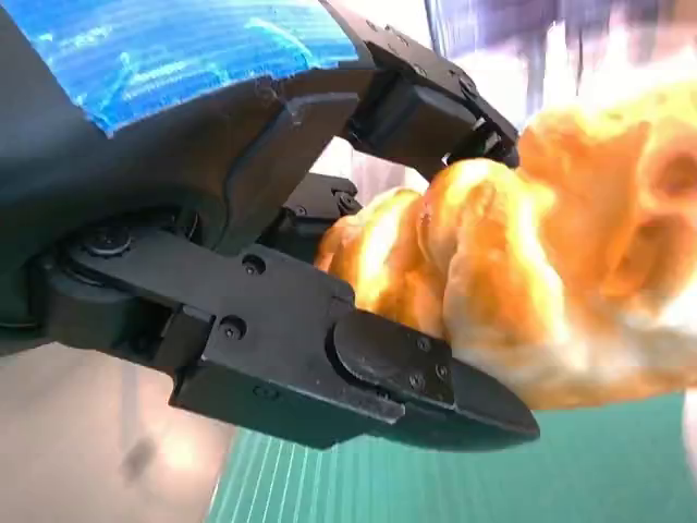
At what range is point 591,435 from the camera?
233mm

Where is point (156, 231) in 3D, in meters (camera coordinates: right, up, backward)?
(-0.030, 0.005, -0.066)

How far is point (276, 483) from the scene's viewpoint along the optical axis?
258 millimetres

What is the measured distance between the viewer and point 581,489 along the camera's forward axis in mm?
208

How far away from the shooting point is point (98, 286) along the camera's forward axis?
0.06 metres

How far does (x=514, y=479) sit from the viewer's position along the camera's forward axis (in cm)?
22.1

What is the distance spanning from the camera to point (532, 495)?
21.2 centimetres

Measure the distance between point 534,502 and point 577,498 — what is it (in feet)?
0.07

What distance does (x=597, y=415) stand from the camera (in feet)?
0.80

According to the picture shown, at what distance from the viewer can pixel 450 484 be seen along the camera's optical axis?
22.8 centimetres

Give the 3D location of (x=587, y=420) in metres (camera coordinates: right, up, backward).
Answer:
(0.138, -0.089, -0.243)

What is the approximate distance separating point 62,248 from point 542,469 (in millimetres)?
244

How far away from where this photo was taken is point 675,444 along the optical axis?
0.22m

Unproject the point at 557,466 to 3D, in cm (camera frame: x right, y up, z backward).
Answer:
(11.0, -10.6, -22.1)
